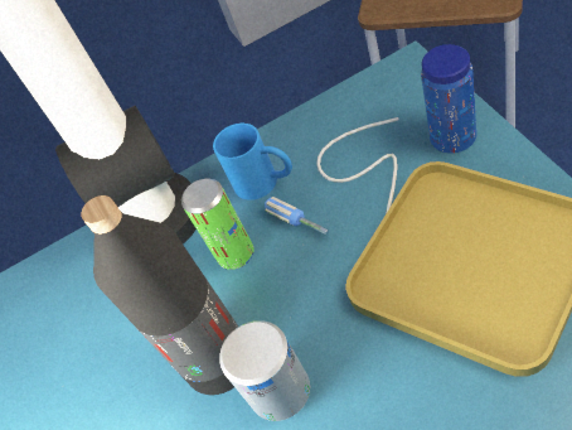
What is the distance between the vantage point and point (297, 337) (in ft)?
2.770

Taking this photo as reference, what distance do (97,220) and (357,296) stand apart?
36.2cm

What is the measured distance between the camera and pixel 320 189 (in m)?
0.976

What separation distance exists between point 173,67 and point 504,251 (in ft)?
7.094

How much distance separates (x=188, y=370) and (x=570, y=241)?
1.557 feet

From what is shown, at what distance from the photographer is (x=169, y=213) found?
0.974 m

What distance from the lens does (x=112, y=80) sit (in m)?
2.833

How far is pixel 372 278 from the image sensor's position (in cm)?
86.3

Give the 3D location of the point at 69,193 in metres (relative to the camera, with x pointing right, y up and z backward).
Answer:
(-0.759, 0.074, -2.498)

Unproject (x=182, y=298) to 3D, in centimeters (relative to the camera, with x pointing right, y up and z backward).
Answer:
(-10.1, -8.1, -68.2)

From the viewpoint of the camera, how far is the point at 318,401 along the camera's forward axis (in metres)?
0.787

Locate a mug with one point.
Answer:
(252, 165)

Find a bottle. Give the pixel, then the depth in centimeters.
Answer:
[160,293], 65.8 centimeters

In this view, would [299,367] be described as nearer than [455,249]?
Yes

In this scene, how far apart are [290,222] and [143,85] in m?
1.977

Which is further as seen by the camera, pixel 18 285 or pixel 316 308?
pixel 18 285

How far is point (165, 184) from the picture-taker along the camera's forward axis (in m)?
0.965

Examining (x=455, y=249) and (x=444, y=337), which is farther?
(x=455, y=249)

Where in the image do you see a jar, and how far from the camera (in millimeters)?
[449,97], 866 millimeters

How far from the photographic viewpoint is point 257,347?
28.48 inches
